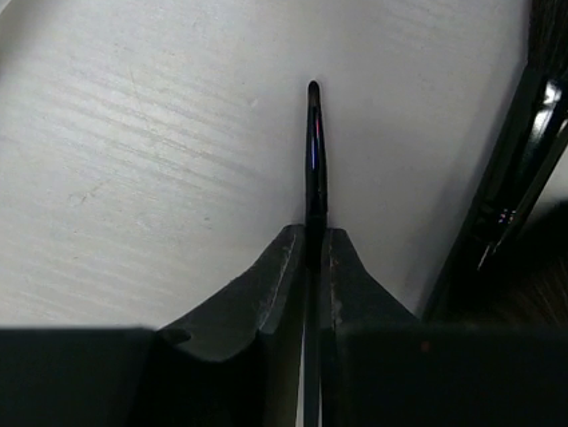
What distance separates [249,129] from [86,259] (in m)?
0.062

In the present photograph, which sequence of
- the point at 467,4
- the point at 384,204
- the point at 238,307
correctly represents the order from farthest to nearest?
the point at 384,204
the point at 467,4
the point at 238,307

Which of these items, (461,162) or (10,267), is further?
(10,267)

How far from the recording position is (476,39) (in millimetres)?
122

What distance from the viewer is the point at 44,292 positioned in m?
0.162

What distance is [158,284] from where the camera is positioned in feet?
0.520

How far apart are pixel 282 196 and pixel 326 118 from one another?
25 millimetres

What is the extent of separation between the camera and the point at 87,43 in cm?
13.0

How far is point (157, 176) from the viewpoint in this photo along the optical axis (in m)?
0.144

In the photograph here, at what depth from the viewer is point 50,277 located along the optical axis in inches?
6.29

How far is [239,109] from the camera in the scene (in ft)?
0.440

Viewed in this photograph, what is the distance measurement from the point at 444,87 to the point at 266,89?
0.045 metres

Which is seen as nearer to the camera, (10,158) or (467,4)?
(467,4)

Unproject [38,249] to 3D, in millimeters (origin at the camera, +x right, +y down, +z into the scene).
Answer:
(-69, 10, 156)

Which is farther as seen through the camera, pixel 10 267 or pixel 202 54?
pixel 10 267

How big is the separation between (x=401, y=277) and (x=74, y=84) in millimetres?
103

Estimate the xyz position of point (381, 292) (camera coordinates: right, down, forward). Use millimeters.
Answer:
(18, 14, 95)

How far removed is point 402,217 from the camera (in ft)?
0.473

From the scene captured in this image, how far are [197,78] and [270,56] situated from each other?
1.9cm

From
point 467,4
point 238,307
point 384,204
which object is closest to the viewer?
point 238,307

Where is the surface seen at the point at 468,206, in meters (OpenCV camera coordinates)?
(0.051, -0.002, 0.141)

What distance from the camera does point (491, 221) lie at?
0.134 metres

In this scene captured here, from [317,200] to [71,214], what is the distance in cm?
6.8
